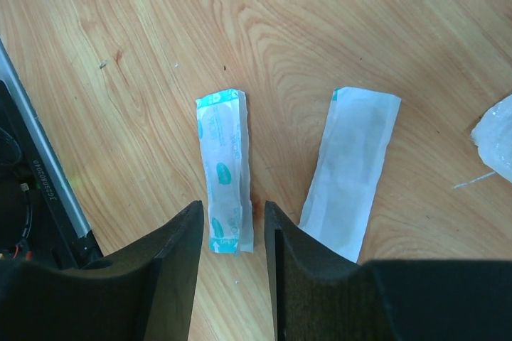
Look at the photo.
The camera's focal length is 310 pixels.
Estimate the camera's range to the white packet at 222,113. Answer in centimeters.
16.3 centimeters
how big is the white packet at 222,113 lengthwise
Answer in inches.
3.5 inches
